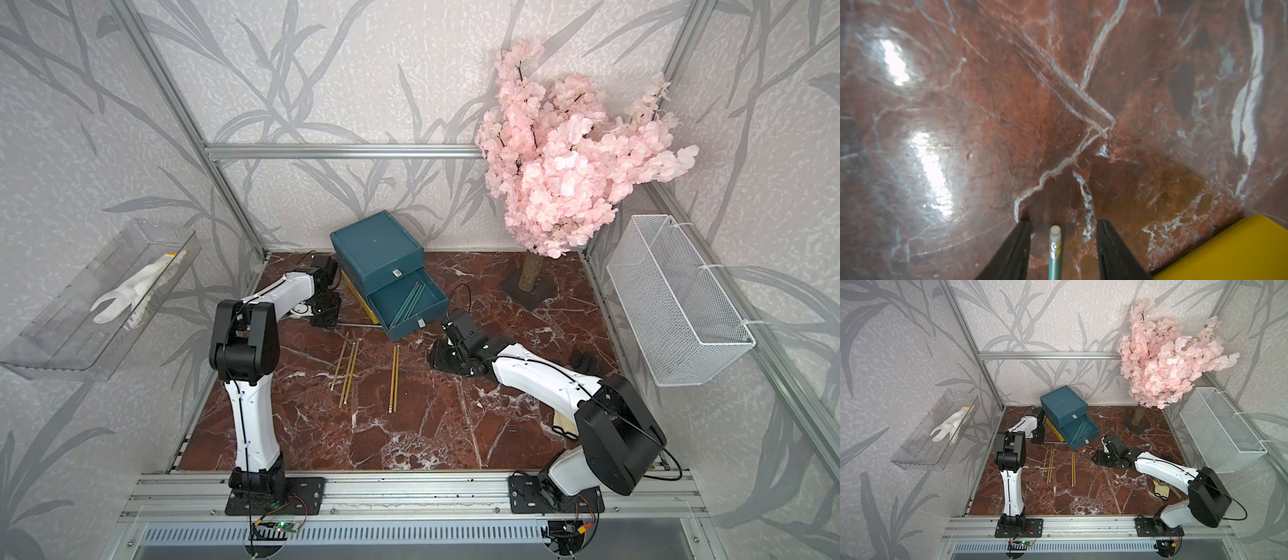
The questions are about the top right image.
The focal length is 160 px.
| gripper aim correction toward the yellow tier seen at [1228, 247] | Right 12.5 cm; down 3.3 cm |
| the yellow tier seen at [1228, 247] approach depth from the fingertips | 0.9 cm |
